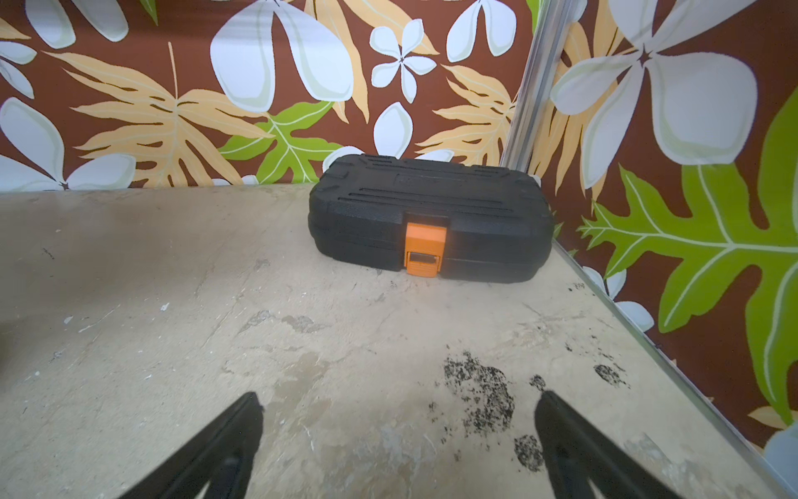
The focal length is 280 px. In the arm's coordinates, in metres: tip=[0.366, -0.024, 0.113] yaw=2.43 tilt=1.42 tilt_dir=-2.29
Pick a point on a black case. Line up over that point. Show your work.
Black case: at (432, 216)
Spot straight below the gripper: below the image
Error right in the image ≈ 0.031 m
Error up in the image ≈ 0.177 m
Image right, in the arm's axes = (cos(yaw), sin(yaw)) = (cos(2.43), sin(2.43)) = (-0.757, 0.653)
Image up, in the arm's axes = (-sin(yaw), cos(yaw)) = (-0.653, -0.757)
Move = error right × image right + error up × image up = 0.031 × (-0.757, 0.653) + 0.177 × (-0.653, -0.757) = (-0.139, -0.114) m
New position = tip + move = (0.366, -0.024) + (-0.139, -0.114) = (0.227, -0.138) m
Distance to move = √((-0.139)² + (-0.114)²) = 0.180 m
Lined up before moving (within 0.02 m)? 0.180 ≥ 0.02, so no
